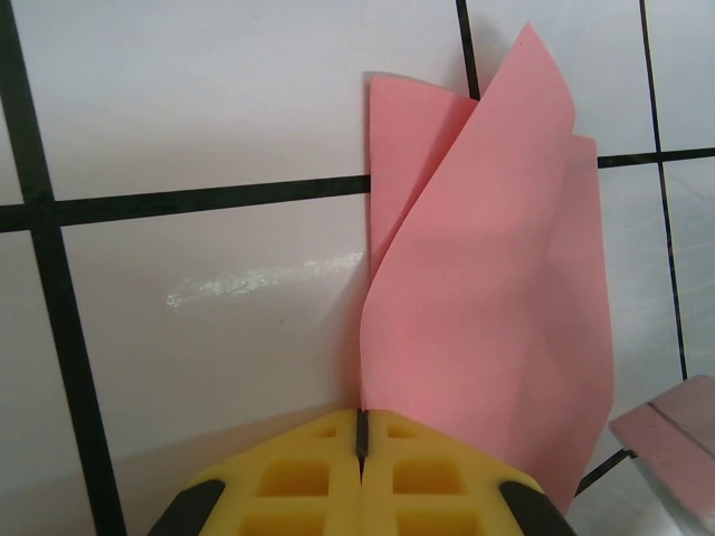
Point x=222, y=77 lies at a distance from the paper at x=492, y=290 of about 7.7 cm.
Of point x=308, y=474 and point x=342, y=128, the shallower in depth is point x=308, y=474.
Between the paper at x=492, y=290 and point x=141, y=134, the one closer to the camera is point x=141, y=134.
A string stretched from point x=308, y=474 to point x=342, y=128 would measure 6.8 cm.
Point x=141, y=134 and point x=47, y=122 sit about 1.3 cm from each other.
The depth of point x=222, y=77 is 8.2 cm.
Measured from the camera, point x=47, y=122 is 6.8 cm away.
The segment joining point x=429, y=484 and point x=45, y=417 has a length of 6.1 cm.
